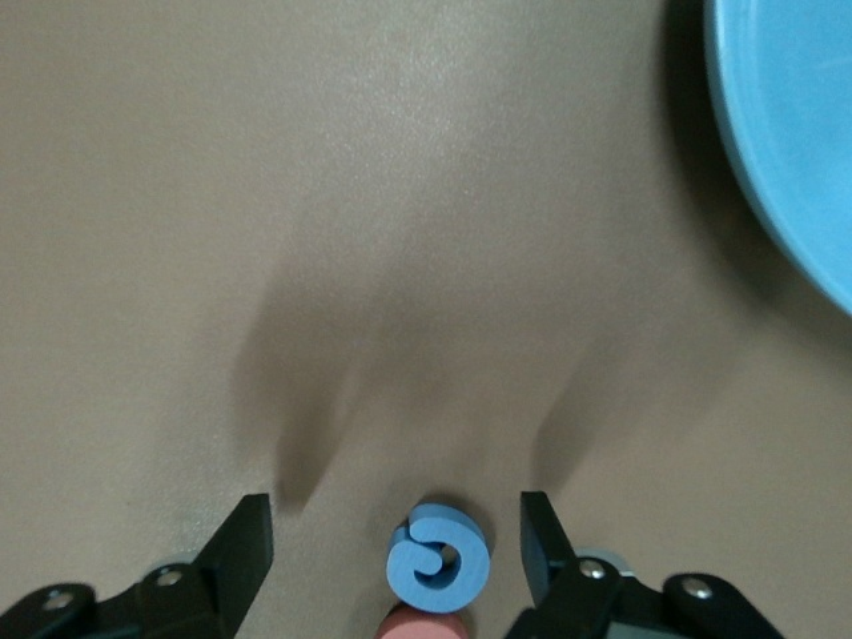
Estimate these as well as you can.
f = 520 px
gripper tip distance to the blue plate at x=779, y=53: 175 millimeters
